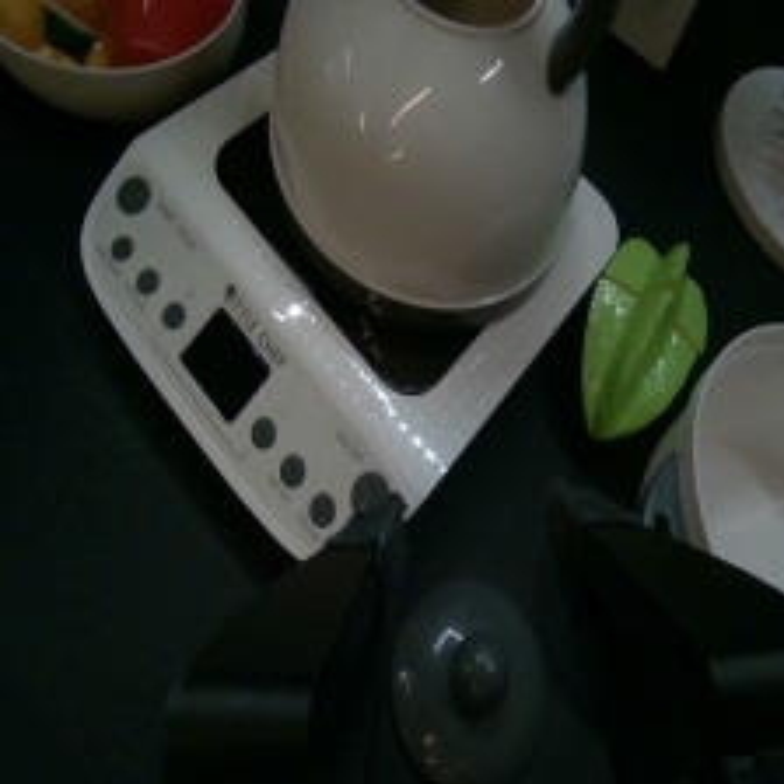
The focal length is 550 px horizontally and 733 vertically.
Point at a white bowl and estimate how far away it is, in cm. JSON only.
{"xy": [141, 92], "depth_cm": 22.3}
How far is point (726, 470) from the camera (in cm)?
24.4
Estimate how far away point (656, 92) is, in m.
0.329
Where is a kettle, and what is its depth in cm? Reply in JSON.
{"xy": [428, 155], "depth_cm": 17.3}
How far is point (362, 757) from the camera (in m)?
0.109
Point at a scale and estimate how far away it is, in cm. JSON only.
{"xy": [313, 407], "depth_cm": 18.9}
